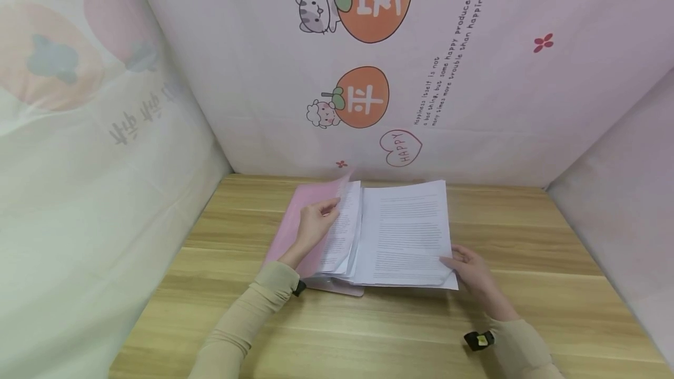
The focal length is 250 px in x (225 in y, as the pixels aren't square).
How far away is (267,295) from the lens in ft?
1.353

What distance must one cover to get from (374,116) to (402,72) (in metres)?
0.125

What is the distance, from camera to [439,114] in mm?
588

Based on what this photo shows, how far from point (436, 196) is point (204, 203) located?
0.646 metres

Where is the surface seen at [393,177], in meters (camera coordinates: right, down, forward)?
(0.197, -0.040, 0.789)

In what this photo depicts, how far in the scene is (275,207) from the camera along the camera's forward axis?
723 millimetres

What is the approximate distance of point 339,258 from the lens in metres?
0.531

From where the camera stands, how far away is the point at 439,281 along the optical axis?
18.70 inches

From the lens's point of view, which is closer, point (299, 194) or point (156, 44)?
point (156, 44)

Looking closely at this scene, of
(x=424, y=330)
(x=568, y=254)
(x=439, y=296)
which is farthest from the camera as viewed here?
(x=568, y=254)

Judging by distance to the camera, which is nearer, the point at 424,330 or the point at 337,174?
the point at 424,330

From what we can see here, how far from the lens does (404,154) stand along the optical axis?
0.696 meters

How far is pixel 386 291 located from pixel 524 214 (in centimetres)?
45.2

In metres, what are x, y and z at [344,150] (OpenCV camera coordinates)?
(0.038, -0.120, 0.705)

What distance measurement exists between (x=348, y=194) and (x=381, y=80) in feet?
1.023

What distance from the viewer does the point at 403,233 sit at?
1.976 feet

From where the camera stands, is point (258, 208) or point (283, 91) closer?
point (283, 91)

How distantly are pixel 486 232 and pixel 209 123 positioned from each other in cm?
80.9

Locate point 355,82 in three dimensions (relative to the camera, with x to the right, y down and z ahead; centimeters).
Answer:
(5.4, -26.0, 54.8)

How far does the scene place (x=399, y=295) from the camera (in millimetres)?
538

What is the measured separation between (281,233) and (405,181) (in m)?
0.423

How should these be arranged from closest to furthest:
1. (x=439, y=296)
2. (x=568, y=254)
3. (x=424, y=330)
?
(x=424, y=330)
(x=439, y=296)
(x=568, y=254)

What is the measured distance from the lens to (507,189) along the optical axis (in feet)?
2.534
